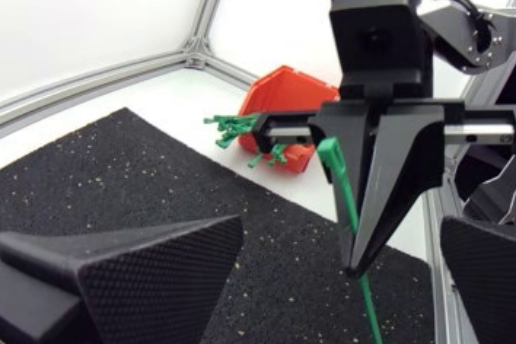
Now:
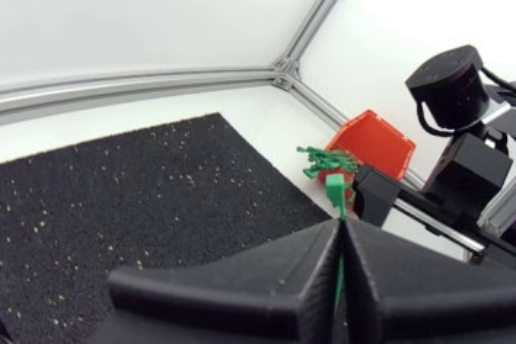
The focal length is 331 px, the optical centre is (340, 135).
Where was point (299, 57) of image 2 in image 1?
[207, 31]
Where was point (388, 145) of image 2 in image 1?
[310, 96]
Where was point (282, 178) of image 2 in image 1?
[199, 157]
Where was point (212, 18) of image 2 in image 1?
[101, 12]
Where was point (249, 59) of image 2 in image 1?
[154, 45]
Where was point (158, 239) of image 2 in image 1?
hidden
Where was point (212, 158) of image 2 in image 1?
[120, 154]
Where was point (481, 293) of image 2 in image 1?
on the gripper
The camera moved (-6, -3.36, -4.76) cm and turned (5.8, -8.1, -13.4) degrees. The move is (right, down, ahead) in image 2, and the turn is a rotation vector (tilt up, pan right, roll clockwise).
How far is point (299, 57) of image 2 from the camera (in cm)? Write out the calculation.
In image 1: (207, 31)
Lens distortion: too large to triangulate
Depth by eye ≈ 93.6 cm
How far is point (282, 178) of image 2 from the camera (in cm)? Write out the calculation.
In image 1: (199, 157)
Lens distortion: too large to triangulate
Depth by eye ≈ 55.9 cm
